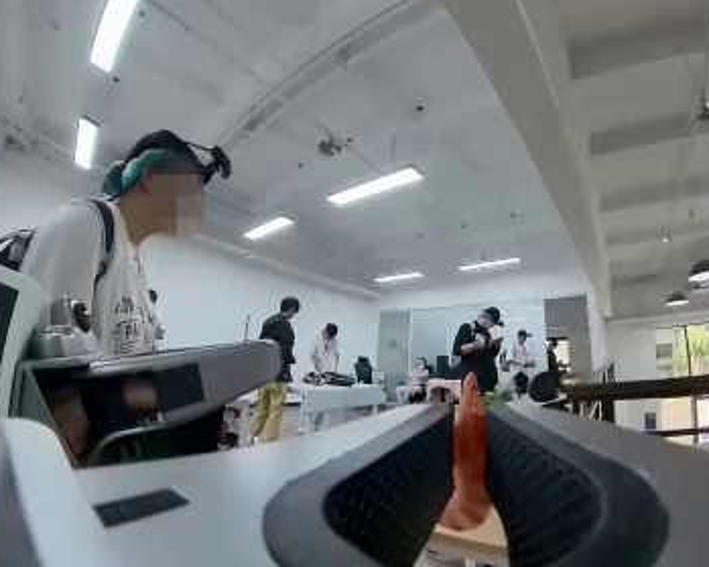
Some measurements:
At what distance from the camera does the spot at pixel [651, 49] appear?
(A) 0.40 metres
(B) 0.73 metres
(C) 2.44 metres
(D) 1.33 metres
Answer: (D)
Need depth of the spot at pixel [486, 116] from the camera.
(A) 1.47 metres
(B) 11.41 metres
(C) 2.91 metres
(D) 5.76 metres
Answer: (C)
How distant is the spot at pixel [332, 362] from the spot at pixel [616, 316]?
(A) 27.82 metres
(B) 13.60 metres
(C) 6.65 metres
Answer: (C)
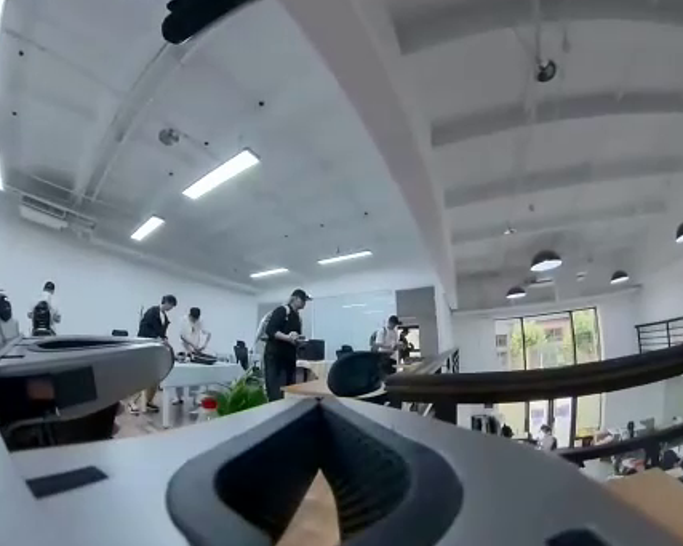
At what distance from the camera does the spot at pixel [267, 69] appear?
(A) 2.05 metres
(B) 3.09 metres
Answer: (A)
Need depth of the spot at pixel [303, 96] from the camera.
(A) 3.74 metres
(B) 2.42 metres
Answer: (B)
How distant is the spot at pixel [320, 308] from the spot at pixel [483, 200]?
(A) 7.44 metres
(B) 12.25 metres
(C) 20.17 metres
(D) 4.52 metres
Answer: (D)
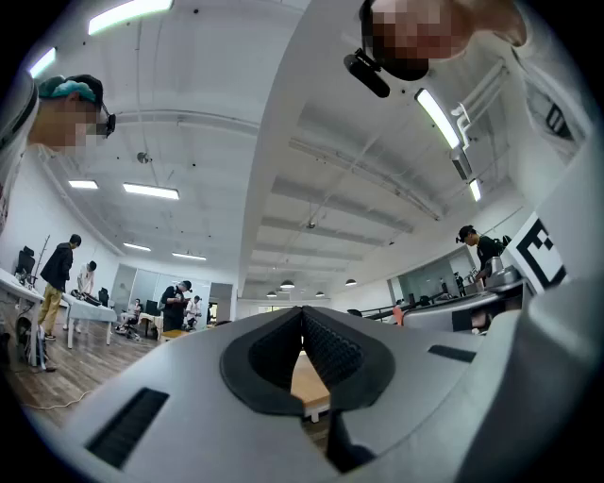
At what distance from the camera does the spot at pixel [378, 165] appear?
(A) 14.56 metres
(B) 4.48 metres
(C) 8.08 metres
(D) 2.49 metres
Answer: (D)
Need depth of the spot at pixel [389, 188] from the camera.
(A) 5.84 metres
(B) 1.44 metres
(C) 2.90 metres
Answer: (C)
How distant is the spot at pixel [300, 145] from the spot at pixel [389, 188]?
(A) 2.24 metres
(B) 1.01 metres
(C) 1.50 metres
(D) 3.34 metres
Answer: (A)
